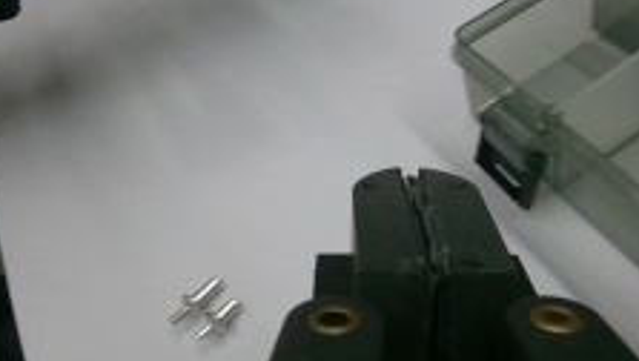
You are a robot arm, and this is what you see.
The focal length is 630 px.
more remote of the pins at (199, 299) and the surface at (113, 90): the surface at (113, 90)
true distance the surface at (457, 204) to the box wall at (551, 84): 17 centimetres
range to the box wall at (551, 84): 24 centimetres
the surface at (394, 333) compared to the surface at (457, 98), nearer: the surface at (394, 333)
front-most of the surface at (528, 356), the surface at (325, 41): the surface at (528, 356)
